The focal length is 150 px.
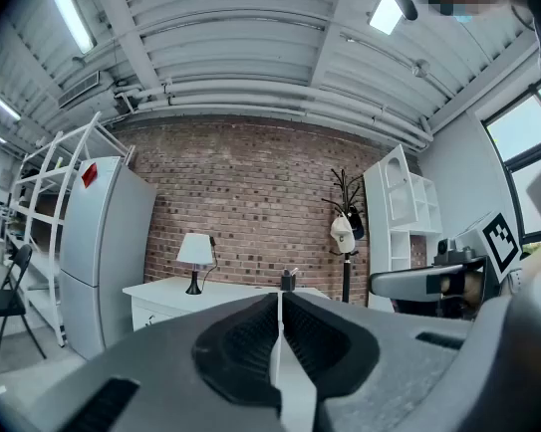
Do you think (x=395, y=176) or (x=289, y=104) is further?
(x=289, y=104)

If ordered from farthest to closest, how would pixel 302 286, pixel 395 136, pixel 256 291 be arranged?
pixel 395 136 > pixel 302 286 > pixel 256 291

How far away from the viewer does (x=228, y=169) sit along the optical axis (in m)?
1.423

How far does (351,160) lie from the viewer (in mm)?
1558

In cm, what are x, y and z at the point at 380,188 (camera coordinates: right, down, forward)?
(101.2, -26.0, 119.4)

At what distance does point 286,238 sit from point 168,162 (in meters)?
1.448

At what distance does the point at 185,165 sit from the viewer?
140.5 centimetres

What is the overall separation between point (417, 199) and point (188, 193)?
85.02 inches

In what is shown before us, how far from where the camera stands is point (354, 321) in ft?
0.195

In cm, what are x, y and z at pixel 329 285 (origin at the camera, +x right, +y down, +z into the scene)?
(53.1, 63.2, 123.8)

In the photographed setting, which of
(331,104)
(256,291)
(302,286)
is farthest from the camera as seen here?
(331,104)

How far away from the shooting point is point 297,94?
1233mm

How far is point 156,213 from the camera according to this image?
127.7 centimetres

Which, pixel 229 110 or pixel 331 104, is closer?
pixel 331 104

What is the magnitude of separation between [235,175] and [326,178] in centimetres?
91.3

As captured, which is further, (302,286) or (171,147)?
(171,147)

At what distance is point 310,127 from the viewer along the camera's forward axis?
1623 mm

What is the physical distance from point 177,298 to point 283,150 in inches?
60.63

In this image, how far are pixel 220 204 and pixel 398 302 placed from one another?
1371 millimetres

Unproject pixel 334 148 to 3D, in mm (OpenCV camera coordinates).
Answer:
(730, -783, 1575)

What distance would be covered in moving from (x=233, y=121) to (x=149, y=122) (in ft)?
3.867

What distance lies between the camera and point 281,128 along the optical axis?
5.198 ft

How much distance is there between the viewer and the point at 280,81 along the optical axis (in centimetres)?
142.1
